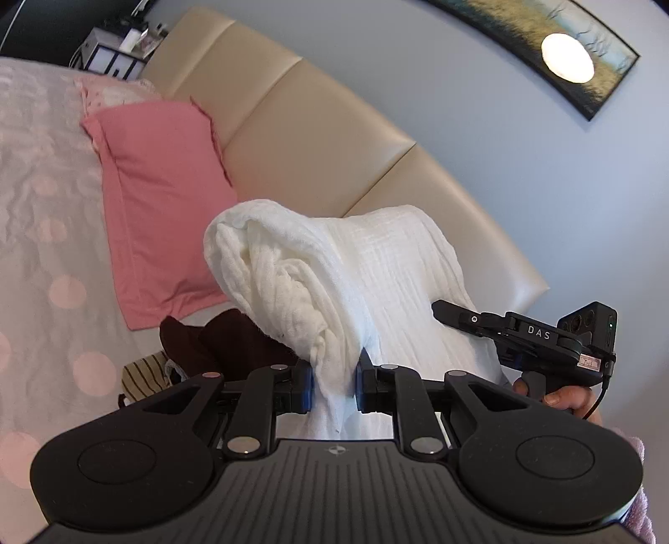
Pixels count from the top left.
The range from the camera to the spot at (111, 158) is 23.8 inches.
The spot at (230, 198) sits 27.4 inches from the camera.
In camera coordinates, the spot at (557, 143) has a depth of 24.5 inches.
